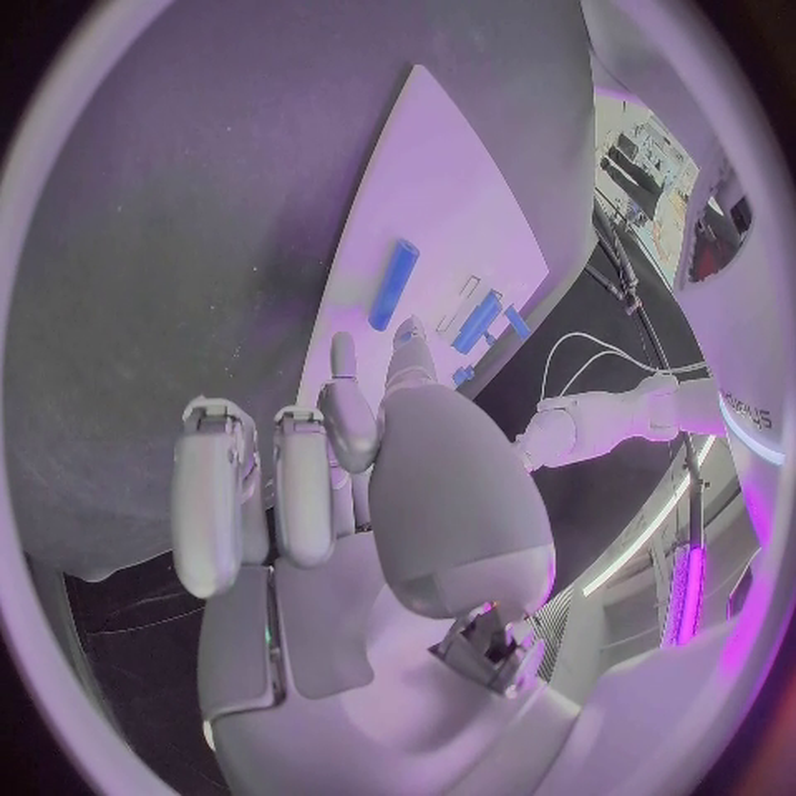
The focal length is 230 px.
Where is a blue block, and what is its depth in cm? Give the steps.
Position in the image: (405, 256)
Edge pixels: (374, 326), (409, 244)
Size in pixels = sqrt((409 - 374)^2 + (326 - 244)^2) = 89 px
True size: about 4.8 cm
Depth = focal length * true size / size in pixels = 230 * 4.8 / 89 = 12.4 cm
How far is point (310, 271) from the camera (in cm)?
10.9
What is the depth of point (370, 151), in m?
0.078
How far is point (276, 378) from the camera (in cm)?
15.0
